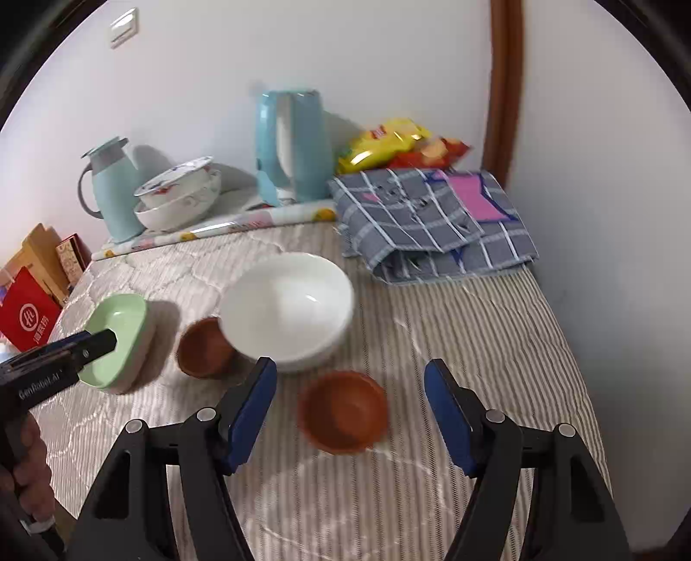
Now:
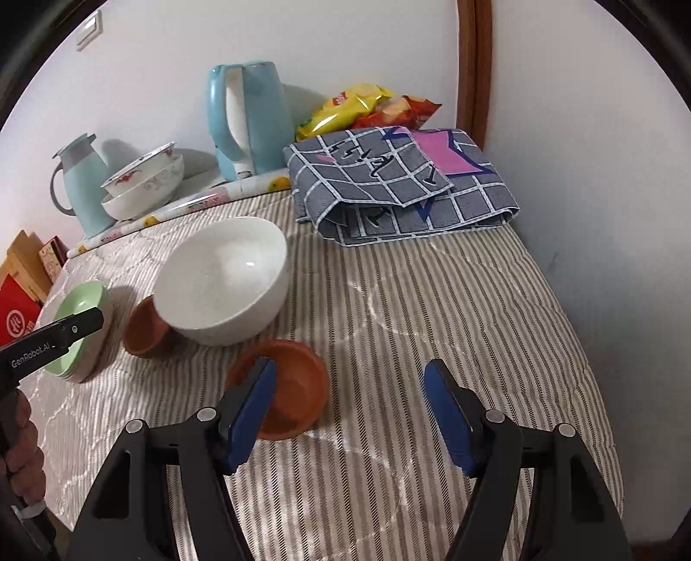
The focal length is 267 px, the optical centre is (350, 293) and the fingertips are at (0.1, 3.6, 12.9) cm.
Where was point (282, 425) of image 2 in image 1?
[344, 442]
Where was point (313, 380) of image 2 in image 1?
[372, 404]
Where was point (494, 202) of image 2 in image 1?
[518, 249]
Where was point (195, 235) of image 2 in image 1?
[256, 265]
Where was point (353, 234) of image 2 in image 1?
[397, 274]
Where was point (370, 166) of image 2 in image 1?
[411, 208]
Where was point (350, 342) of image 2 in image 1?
[399, 371]
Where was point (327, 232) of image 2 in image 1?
[376, 271]
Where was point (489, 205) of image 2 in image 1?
[513, 251]
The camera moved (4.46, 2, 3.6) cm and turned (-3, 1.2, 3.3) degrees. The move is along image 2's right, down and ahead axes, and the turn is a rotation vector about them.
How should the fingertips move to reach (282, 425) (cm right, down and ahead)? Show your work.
In image 1: (344, 442)
Lens distortion: too large to triangulate
Depth ≈ 16.1 cm
Right of the camera ≈ -4.6 cm
Down from the camera ≈ 9.0 cm
Offset = (right, down, depth) − fingertips = (-4.6, 9.0, 16.1) − (0.1, 3.6, 12.9) = (-4.7, 5.4, 3.2) cm
Between the fingers? no
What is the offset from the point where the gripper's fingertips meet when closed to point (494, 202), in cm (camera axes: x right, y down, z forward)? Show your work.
In image 1: (518, 249)
Lens distortion: too large to triangulate
Depth ≈ 26.4 cm
Right of the camera ≈ 16.7 cm
Down from the camera ≈ -10.6 cm
Offset = (right, down, depth) − fingertips = (16.7, -10.6, 26.4) − (0.1, 3.6, 12.9) = (16.6, -14.2, 13.5) cm
Between the fingers? no
